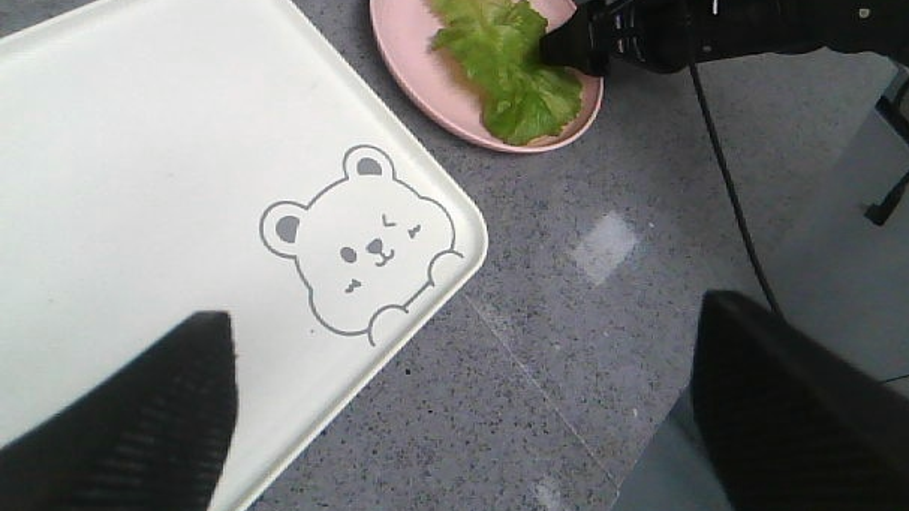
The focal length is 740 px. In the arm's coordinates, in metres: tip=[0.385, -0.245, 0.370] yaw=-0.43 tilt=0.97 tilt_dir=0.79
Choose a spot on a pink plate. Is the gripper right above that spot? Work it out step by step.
Pink plate: at (405, 21)
Where the gripper would land: (160, 503)
Error right in the image ≈ 0.108 m
Error up in the image ≈ 0.323 m
Image right, in the arm's axes = (cos(yaw), sin(yaw)) = (cos(-0.43), sin(-0.43)) = (0.909, -0.417)
Image up, in the arm's axes = (-sin(yaw), cos(yaw)) = (0.417, 0.909)
Move = error right * image right + error up * image up = 0.108 * (0.909, -0.417) + 0.323 * (0.417, 0.909) = (0.233, 0.249) m
New position = tip + move = (0.385, -0.245) + (0.233, 0.249) = (0.618, 0.004) m
Length of the move = sqrt(0.233^2 + 0.249^2) = 0.341 m
Lined up (within 0.02 m)? 0.341 >= 0.02, so no
